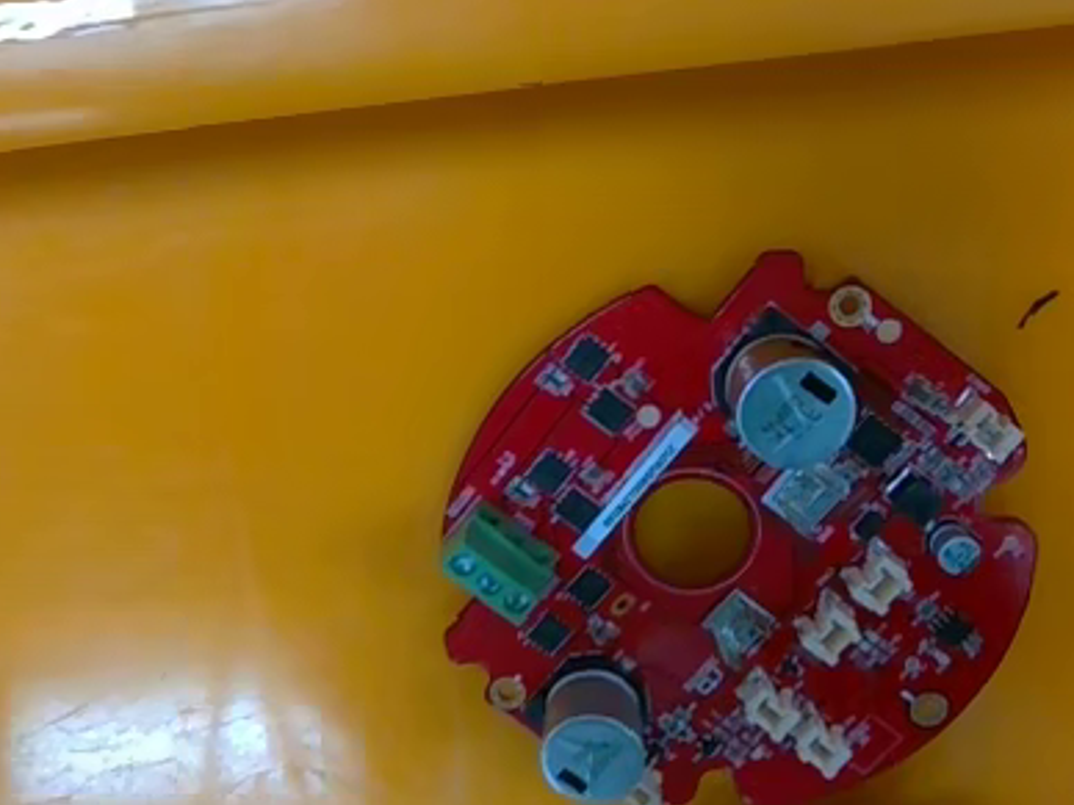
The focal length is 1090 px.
The larger-looking board has a width of nine centimetres.
Relative to the camera, the larger-looking board sits at a depth of eighteen centimetres.
